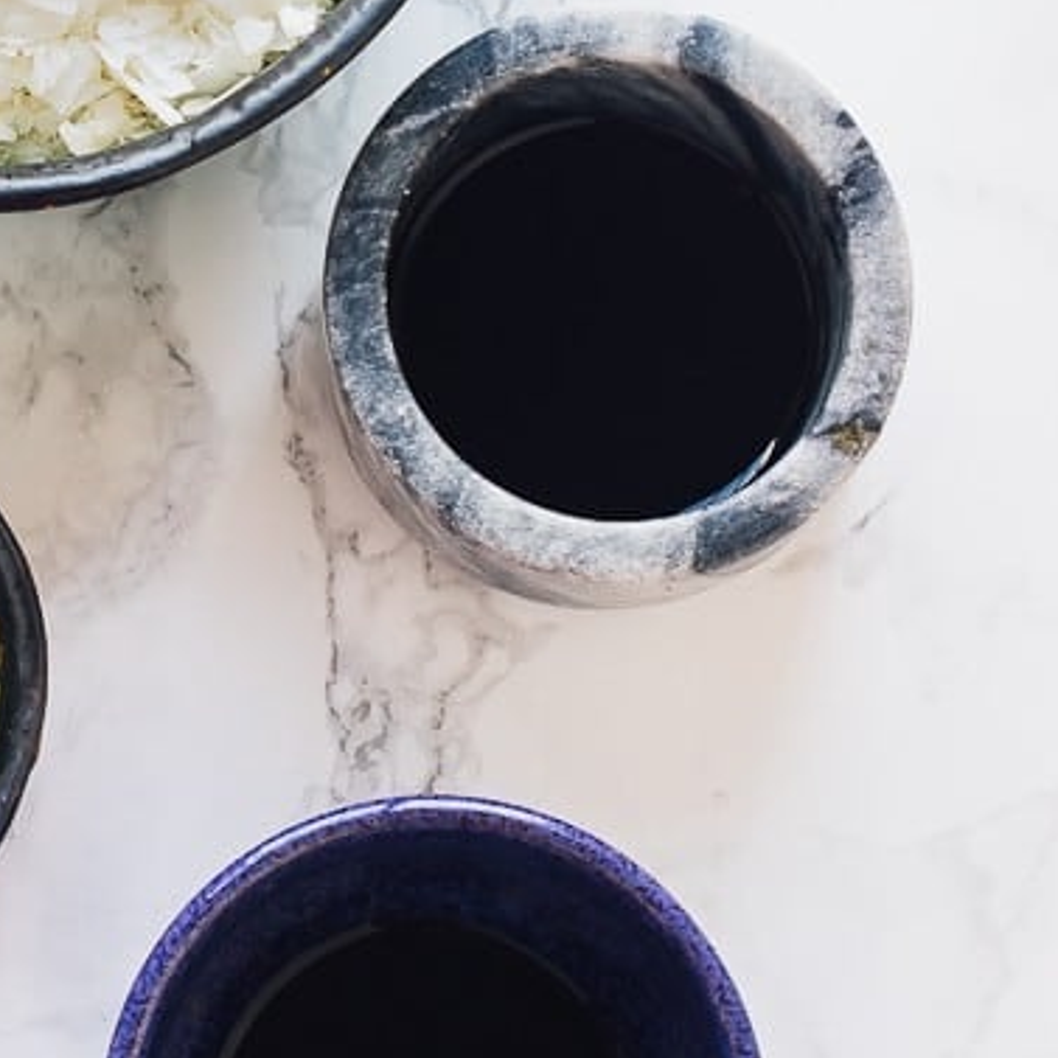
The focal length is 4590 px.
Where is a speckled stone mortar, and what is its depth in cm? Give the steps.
Position in the image: (717, 116)
Edge pixels: (447, 554), (778, 54)
Size in the image = √((778 - 447)² + (554 - 54)²) = 600 px
True size ≈ 8.1 cm
Distance from the camera = focal length · true size / size in the image = 4590 · 8.1 / 600 = 62.0 cm
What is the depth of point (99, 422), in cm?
66.8
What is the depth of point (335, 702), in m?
0.666
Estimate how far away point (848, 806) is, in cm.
66.8
